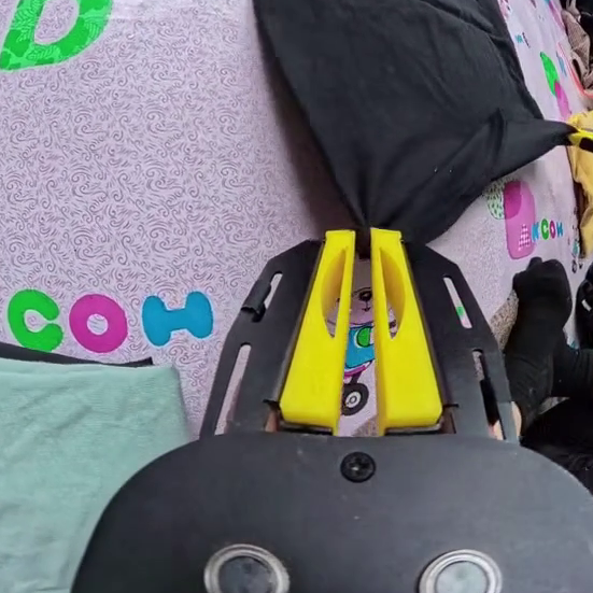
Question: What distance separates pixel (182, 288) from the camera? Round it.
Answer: 22 centimetres

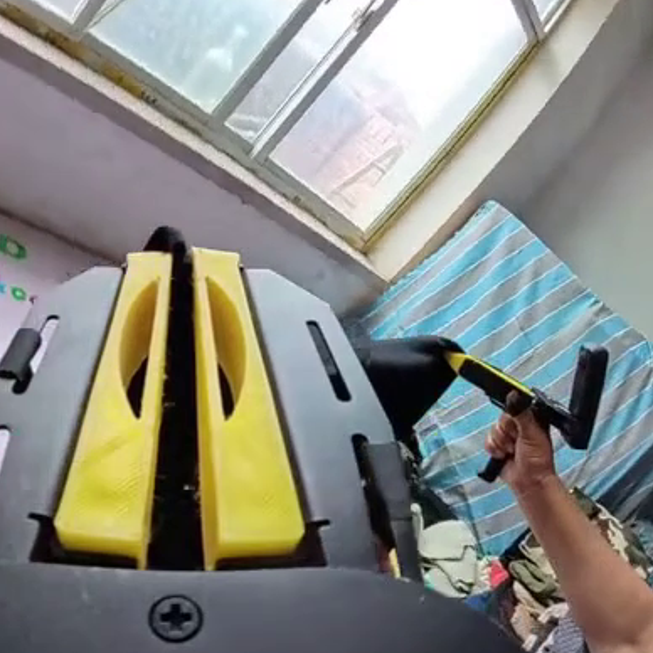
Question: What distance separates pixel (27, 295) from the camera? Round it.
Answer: 98 centimetres

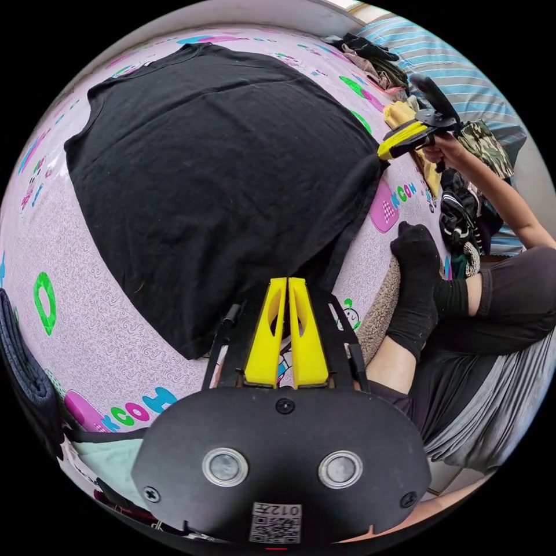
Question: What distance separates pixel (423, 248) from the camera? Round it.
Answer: 22 centimetres

